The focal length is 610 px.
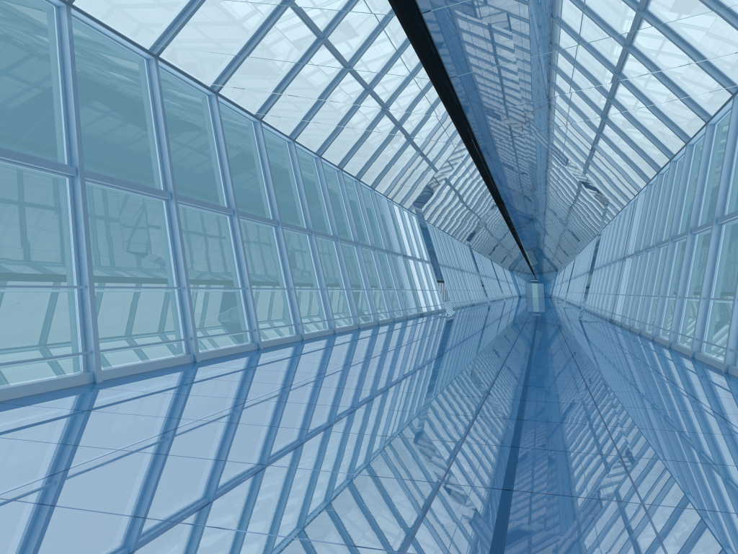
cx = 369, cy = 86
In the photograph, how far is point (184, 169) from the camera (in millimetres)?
40333

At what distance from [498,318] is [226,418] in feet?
64.9

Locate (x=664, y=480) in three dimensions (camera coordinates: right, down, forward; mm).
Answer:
(1668, 2215, 3439)

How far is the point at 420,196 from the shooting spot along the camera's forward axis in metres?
21.7

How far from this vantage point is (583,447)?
4.12 metres

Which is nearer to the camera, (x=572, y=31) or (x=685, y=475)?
(x=685, y=475)

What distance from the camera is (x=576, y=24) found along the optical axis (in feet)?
22.6

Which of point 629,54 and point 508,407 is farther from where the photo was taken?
point 629,54

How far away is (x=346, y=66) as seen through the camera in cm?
811

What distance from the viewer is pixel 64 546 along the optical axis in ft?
7.90

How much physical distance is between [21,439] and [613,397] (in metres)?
5.26

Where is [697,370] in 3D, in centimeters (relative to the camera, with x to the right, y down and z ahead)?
(455, 393, 845)

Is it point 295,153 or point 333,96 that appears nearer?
point 333,96

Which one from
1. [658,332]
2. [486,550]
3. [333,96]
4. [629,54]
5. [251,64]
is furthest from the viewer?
[658,332]

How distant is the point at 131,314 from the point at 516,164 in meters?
32.9

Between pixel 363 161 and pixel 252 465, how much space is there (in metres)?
12.8

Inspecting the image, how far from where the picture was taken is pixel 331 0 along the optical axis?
237 inches

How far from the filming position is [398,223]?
24.6 metres

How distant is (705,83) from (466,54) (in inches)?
209

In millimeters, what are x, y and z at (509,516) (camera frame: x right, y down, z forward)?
(652, 1995, 2837)

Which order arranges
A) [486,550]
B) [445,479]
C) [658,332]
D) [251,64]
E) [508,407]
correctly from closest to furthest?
[486,550]
[445,479]
[508,407]
[251,64]
[658,332]

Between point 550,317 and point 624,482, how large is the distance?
77.3 feet

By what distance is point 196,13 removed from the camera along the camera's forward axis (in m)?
7.29
